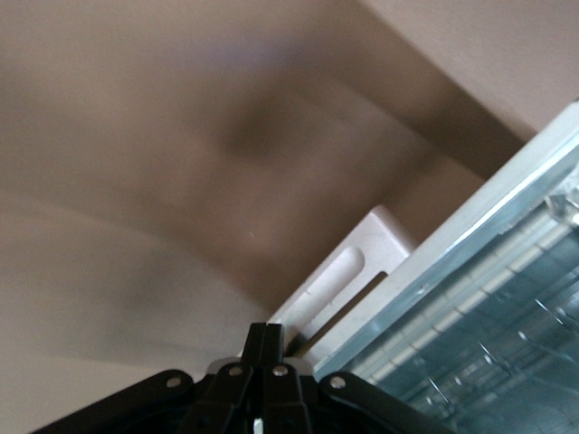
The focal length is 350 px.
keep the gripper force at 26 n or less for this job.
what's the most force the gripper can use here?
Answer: 26 n
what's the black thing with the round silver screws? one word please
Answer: gripper
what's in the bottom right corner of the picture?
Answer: a see-through, glassy panel
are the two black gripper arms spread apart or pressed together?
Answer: they're spread wide apart.
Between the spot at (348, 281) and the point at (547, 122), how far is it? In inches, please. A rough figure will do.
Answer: 7 inches
